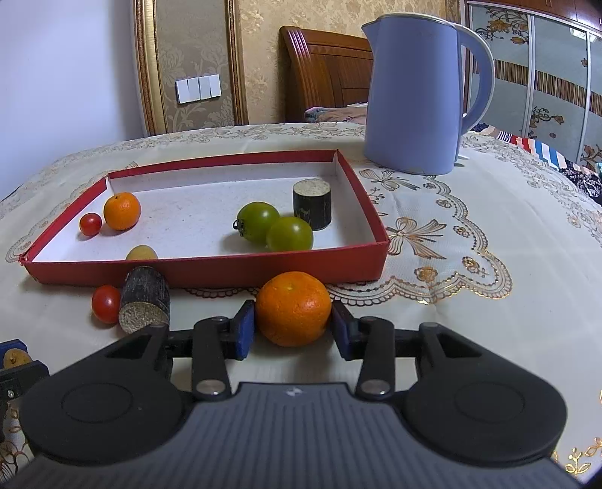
Query: In a camera frame with z pointing forward, is the z-offset from the green tomato at <289, 233> to the orange at <293, 304> positive or negative?
Result: Negative.
Query: Excluding the object nearer the right edge of the view, which one remains, the green tomato at <289, 233> or the blue kettle?
Result: The green tomato.
Query: Suppose the image is rotated 180 degrees. Which of the green tomato at <289, 233> or the blue kettle would end up nearer the top edge?
Result: The green tomato.
Query: If the green tomato at <289, 233> were packed so it is in the same image column as the blue kettle, would that mean pushing it right?
Result: Yes.
Query: Would the green tomato at <289, 233> need a longer hook than the blue kettle to pull it in to the camera?
Result: No.
Query: If the gripper ignored the item closer to the image's bottom edge, which of the blue kettle or the orange at <293, 304> would it pick?
Result: The blue kettle.
